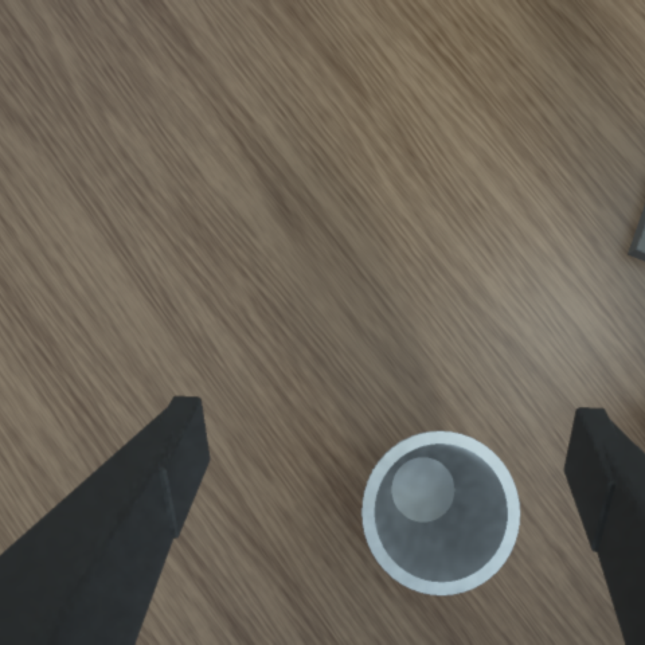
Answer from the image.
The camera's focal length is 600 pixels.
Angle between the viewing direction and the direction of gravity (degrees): 9 degrees
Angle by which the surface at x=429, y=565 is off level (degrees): 84 degrees
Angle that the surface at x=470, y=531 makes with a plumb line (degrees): 10 degrees
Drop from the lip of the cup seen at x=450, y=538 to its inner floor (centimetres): 5.6 cm
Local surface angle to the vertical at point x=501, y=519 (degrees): 5 degrees
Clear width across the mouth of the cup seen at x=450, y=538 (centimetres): 4.4 cm
